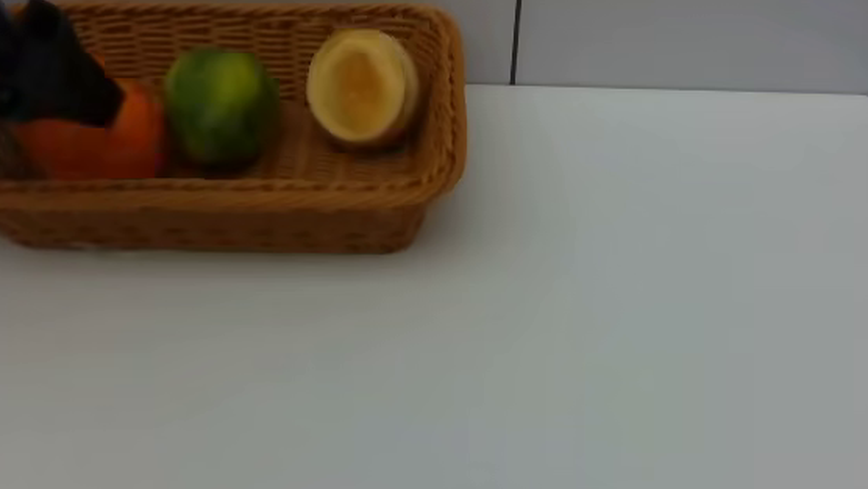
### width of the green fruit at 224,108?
About 6.6 centimeters

